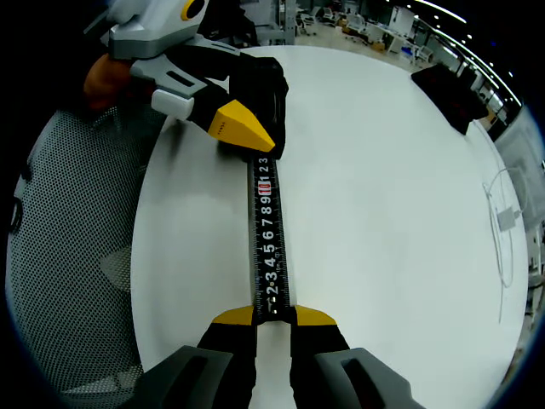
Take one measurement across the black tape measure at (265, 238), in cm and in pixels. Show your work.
Real size ≈ 2.3 cm
Opposite edges: (250, 239), (284, 238)
Size in pixels = sqrt((284 - 250)^2 + (239 - 238)^2) = 34 px
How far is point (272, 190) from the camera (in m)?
0.136
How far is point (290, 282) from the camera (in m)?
0.133
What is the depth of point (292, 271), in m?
0.136
